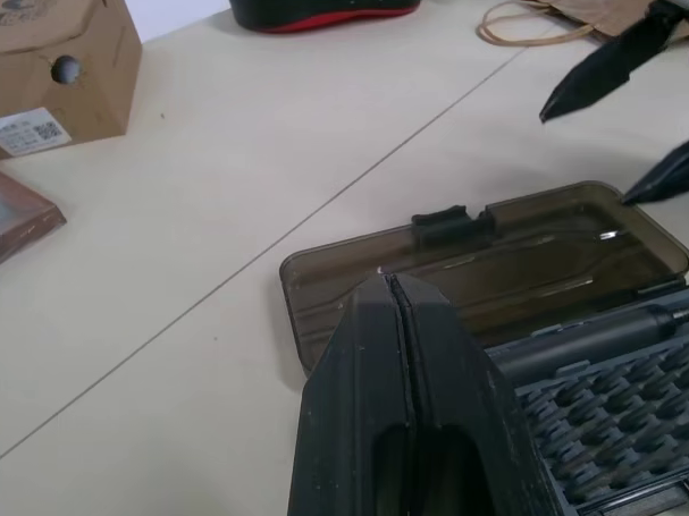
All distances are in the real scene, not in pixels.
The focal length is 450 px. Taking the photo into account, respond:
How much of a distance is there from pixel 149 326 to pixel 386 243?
135 millimetres

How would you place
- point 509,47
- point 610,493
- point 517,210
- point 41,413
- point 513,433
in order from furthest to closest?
point 509,47, point 517,210, point 41,413, point 610,493, point 513,433

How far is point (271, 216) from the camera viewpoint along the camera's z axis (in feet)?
0.94

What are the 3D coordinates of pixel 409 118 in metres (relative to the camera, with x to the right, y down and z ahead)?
(0.052, -0.114, 0.361)

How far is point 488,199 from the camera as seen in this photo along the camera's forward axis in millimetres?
280

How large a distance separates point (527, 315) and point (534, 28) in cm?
39.6

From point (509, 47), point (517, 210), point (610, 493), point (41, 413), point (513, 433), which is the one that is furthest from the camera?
point (509, 47)

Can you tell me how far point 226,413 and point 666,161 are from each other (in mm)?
223

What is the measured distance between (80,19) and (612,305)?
41.9 centimetres

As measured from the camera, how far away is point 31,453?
18.8 cm

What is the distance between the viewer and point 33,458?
7.35 inches

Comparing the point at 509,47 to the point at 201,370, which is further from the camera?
the point at 509,47

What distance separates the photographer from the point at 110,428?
0.19 metres

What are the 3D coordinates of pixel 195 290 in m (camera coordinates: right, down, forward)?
(-0.083, 0.019, 0.248)

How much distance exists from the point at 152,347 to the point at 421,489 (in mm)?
195

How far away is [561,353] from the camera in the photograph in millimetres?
181

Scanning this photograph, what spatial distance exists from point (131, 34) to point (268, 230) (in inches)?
13.77

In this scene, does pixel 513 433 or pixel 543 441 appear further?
pixel 543 441

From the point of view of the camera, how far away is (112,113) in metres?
0.37

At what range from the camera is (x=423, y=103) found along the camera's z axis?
1.235ft

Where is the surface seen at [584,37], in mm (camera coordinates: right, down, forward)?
(246, -227, 448)

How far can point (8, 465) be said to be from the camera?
18.6 cm

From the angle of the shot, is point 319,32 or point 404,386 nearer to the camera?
point 404,386
